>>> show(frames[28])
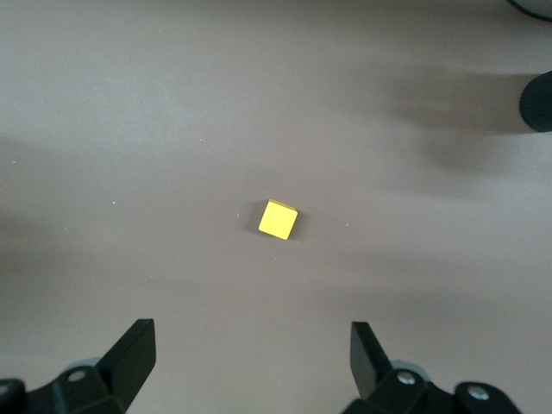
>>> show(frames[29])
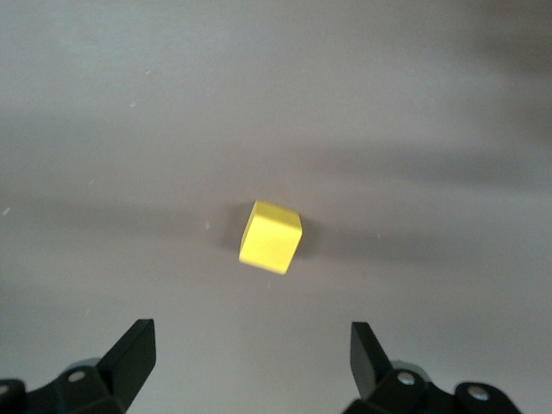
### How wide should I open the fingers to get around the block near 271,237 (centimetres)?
Around 5.4 centimetres

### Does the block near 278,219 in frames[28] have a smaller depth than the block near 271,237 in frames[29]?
No

